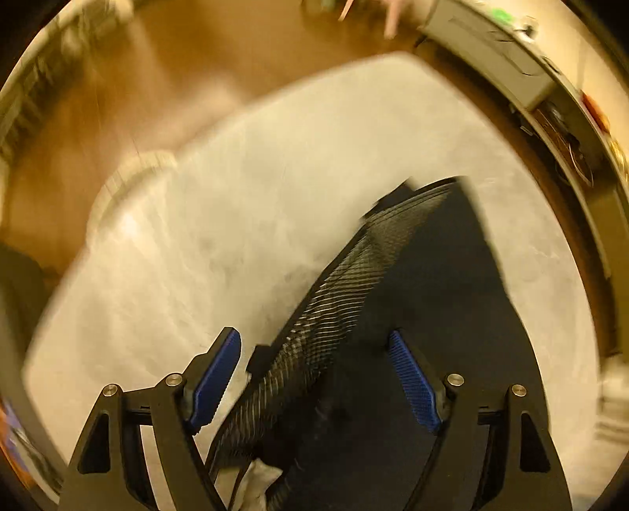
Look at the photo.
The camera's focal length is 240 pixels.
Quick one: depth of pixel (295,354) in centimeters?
11.8 cm
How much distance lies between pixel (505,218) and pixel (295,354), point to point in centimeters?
21.6 cm
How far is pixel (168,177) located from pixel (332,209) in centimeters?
13.5 cm
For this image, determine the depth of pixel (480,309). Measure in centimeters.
15.1 cm
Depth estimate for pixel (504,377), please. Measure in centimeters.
14.2 cm
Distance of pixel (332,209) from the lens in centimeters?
16.5 cm
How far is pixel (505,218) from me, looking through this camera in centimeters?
17.5 cm
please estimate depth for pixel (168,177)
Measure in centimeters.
16.3 cm
